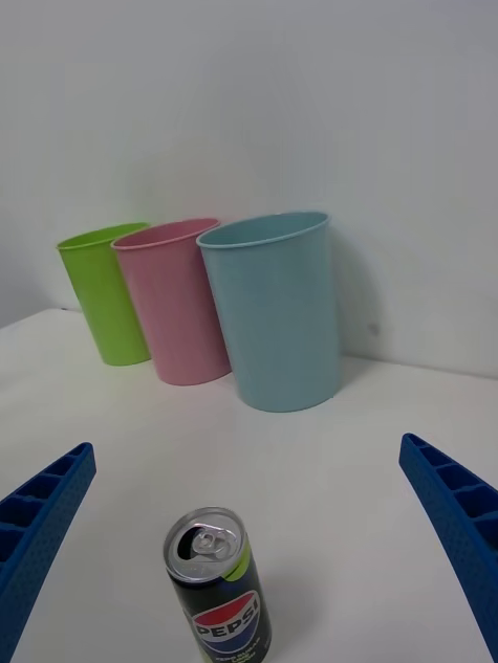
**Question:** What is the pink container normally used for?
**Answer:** It is normally used for holding rubbish.

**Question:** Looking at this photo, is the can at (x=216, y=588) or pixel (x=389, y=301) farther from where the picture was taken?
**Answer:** pixel (x=389, y=301)

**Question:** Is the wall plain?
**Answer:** Yes, the wall is a plain whitish colour with only faint marks.

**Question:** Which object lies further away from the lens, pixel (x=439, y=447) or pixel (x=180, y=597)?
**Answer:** pixel (x=439, y=447)

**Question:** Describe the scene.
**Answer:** Three open bins in green, pink and light blue stand in a row on a white surface against a pale wall. A dark Pepsi can stands in front of them, closer to the camera. Blue gripper fingers show at the left and right edges.

